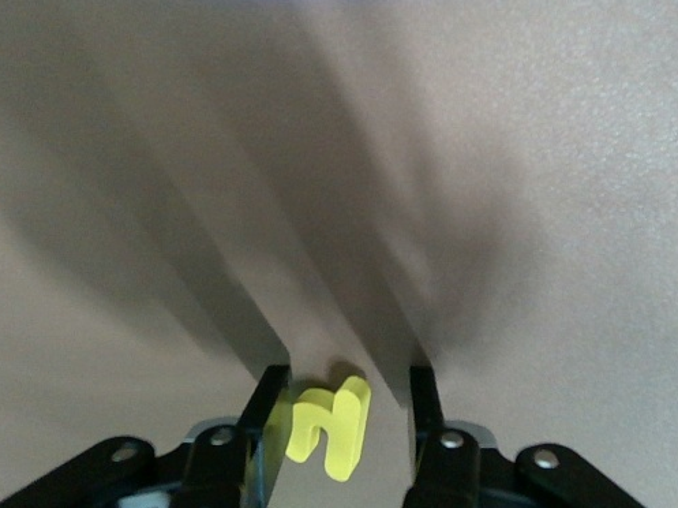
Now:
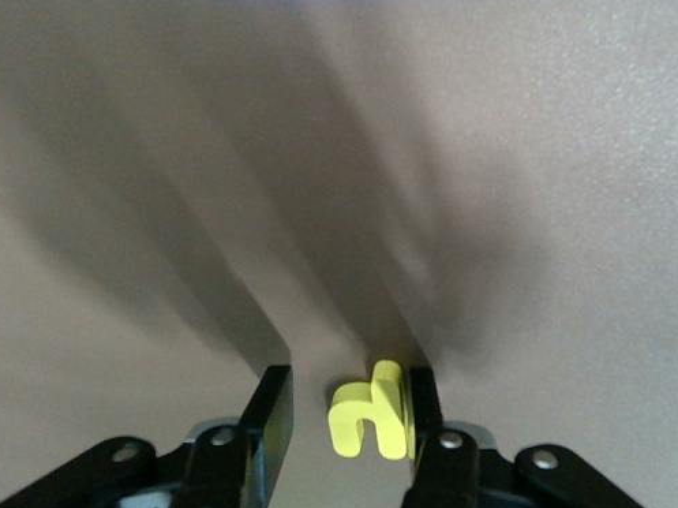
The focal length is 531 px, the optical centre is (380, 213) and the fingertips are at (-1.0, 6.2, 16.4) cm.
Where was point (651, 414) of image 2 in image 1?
[608, 417]
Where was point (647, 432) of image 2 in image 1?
[604, 434]
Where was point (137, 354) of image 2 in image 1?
[128, 354]
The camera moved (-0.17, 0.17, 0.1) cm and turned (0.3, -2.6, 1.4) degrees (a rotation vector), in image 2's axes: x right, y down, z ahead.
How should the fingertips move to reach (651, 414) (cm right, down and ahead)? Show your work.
In image 1: (608, 417)
Lens distortion: small
Without the rotation = (608, 417) rotated by (-0.3, 2.6, -1.4) degrees = (643, 418)
Parallax in x = 643 − 651 = -8 px, too small to triangulate
Depth by eye ≈ 14.9 cm
Right of the camera = (x − centre x) × depth ÷ focal length = (651 − 380) × 14.9 ÷ 531 = 7.6 cm
Down from the camera = (y − centre y) × depth ÷ focal length = (414 − 213) × 14.9 ÷ 531 = 5.6 cm
Offset = (right, down, depth) − fingertips = (7.6, 5.6, 14.9) − (-1.0, 6.2, 16.4) = (8.6, -0.6, -1.5) cm
Between the fingers? no
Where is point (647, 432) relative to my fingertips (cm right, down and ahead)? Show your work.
In image 1: (604, 434)
Lens distortion: small
Without the rotation = (604, 434) rotated by (-0.3, 2.6, -1.4) degrees = (639, 436)
Parallax in x = 639 − 647 = -8 px, too small to triangulate
Depth by eye ≈ 15.2 cm
Right of the camera = (x − centre x) × depth ÷ focal length = (647 − 380) × 15.2 ÷ 531 = 7.6 cm
Down from the camera = (y − centre y) × depth ÷ focal length = (432 − 213) × 15.2 ÷ 531 = 6.3 cm
Offset = (right, down, depth) − fingertips = (7.6, 6.3, 15.2) − (-1.0, 6.2, 16.4) = (8.6, 0.1, -1.2) cm
Between the fingers? no
